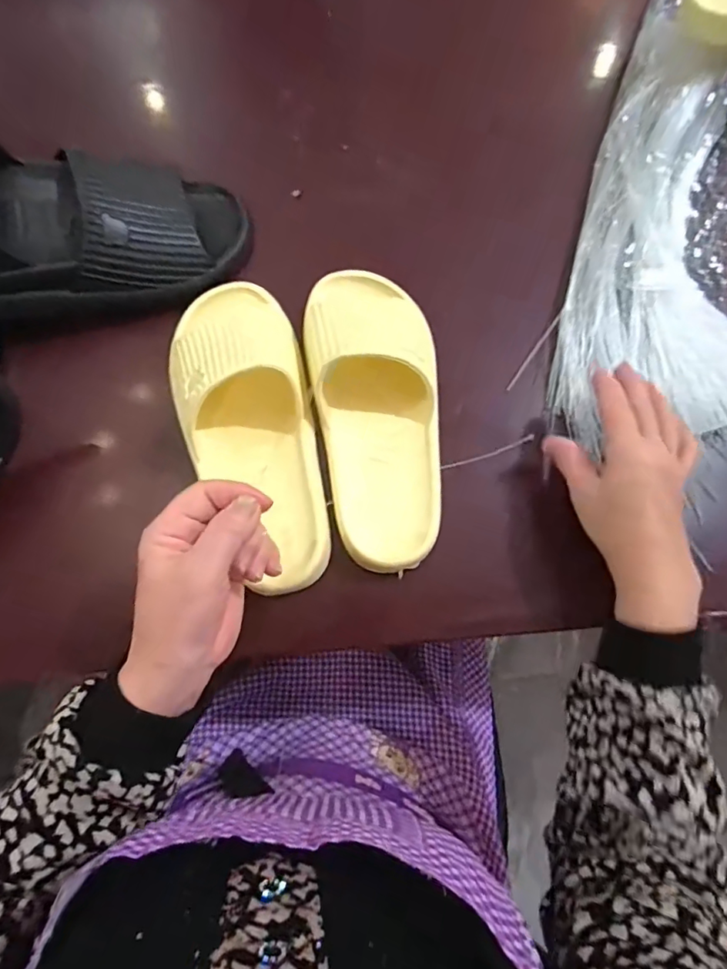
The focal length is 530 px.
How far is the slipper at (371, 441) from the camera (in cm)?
40.9
